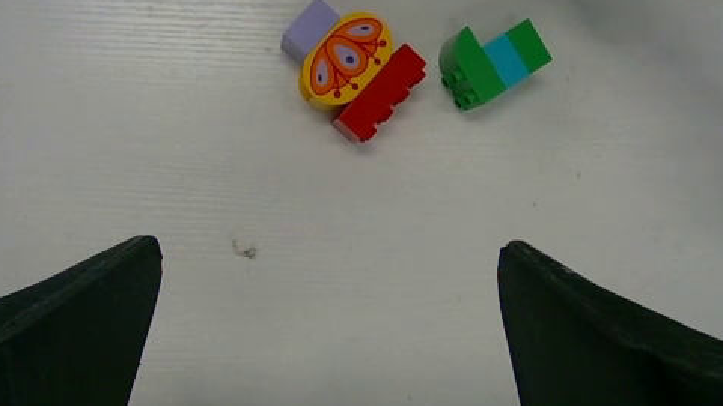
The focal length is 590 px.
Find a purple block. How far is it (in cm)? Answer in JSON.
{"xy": [320, 17], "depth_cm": 34.9}
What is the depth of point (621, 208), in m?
0.415
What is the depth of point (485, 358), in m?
0.396
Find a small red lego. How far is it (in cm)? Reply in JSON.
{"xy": [404, 72], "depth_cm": 35.8}
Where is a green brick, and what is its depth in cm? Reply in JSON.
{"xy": [524, 38], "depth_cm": 37.1}
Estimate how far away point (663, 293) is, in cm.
42.0
